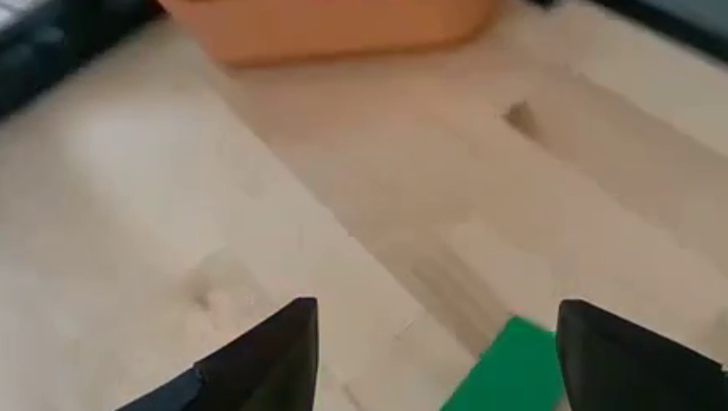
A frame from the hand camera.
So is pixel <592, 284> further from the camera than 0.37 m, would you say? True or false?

False.

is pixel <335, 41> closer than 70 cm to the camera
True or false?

True.

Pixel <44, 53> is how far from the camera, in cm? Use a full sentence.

The estimated depth of pixel <44, 53> from the camera is 38.2 cm.

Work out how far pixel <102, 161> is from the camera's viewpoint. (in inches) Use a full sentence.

Pixel <102, 161> is at a depth of 13.2 in.

